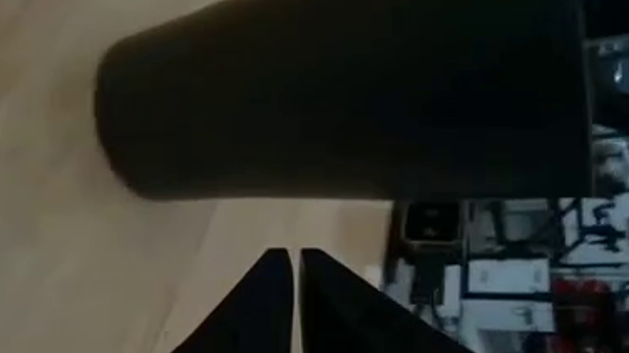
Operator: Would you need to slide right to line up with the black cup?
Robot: yes
